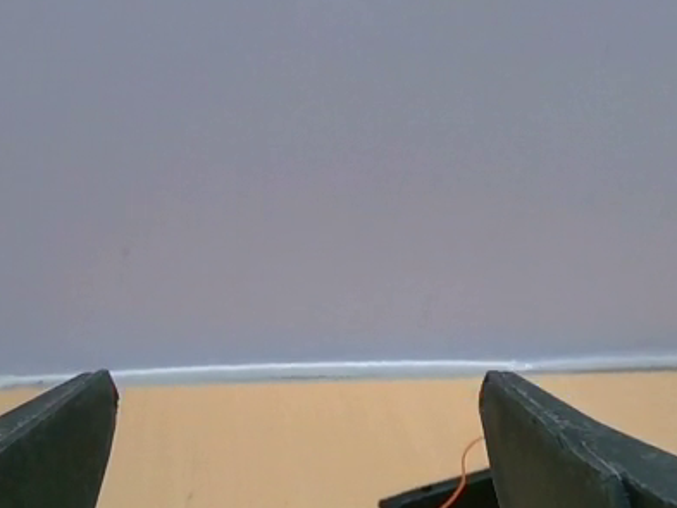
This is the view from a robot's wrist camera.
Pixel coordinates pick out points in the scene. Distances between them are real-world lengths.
Pixel (28,288) and pixel (226,212) are twenty centimetres apart.
A string stretched from pixel (224,200) to pixel (188,286) would measure nine centimetres.
Between pixel (188,286) and pixel (291,458), the one that comes first in depth is pixel (291,458).
Pixel (28,288) sits sixty-three centimetres from the camera.
From the lens, pixel (105,458) is about fourteen centimetres away.
